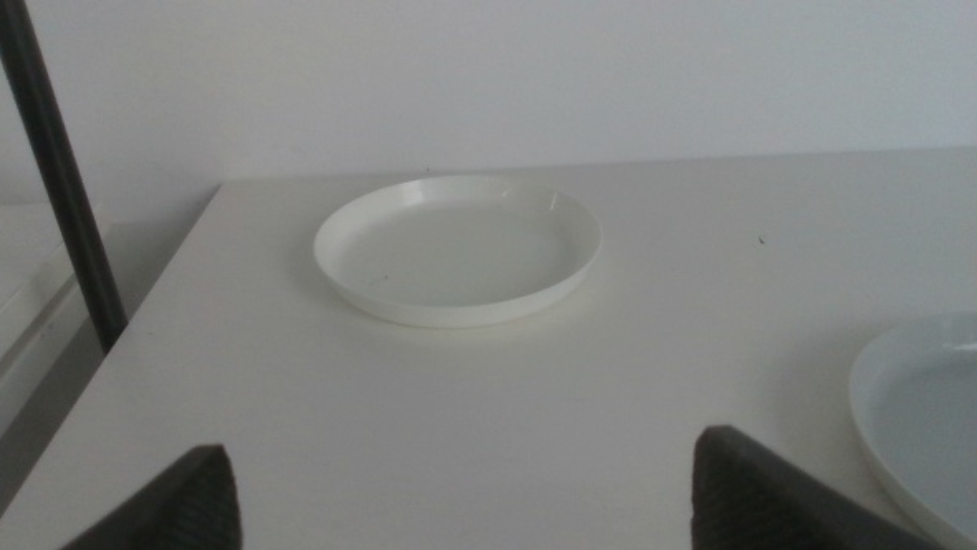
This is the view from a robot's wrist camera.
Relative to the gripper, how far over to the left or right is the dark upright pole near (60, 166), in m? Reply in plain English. 0.209 m to the left.
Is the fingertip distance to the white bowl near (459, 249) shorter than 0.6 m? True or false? true
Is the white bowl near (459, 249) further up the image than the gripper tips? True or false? True.
